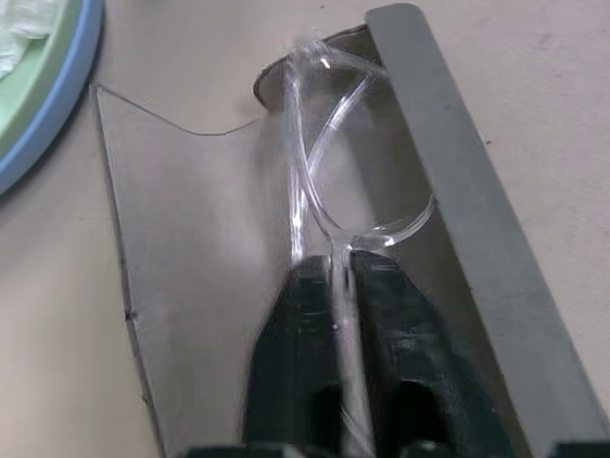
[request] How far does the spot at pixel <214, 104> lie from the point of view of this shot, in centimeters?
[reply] It's about 16.6 centimeters away.
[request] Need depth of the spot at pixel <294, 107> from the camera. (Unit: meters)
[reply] Somewhere near 0.134 meters.
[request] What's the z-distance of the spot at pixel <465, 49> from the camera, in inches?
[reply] Maybe 5.7 inches.
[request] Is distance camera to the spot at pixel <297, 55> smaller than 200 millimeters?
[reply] yes
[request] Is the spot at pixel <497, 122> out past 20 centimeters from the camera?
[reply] no
